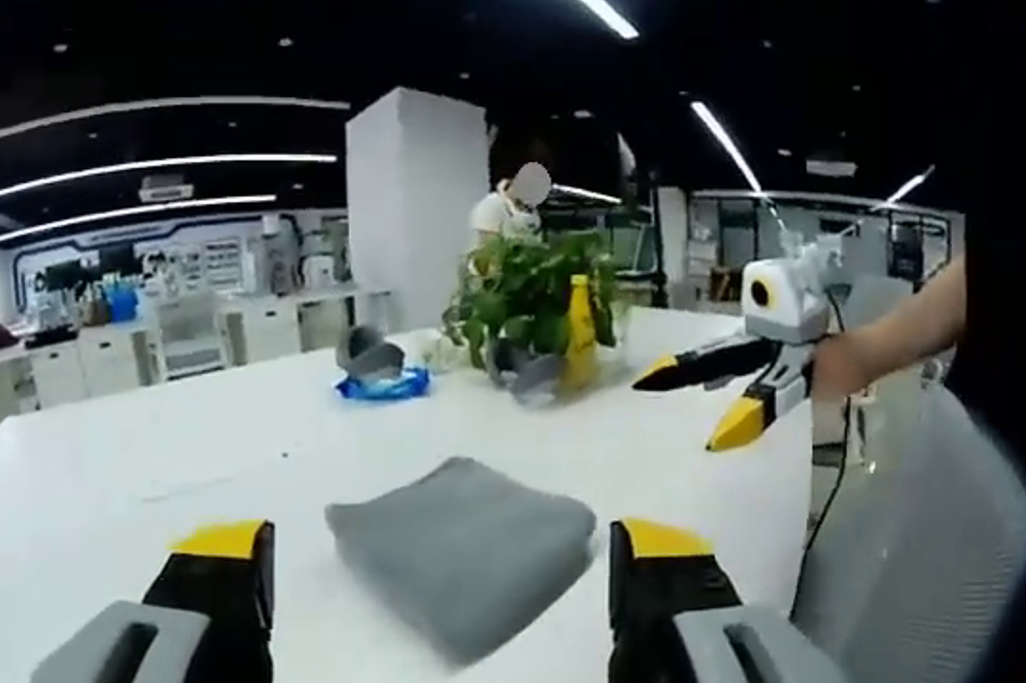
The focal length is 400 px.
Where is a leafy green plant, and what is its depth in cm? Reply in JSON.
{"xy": [515, 296], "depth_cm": 75.1}
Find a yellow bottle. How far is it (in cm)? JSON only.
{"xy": [582, 340], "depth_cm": 71.3}
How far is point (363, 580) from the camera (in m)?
0.289
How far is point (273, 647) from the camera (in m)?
0.206
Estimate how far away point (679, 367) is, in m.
0.297
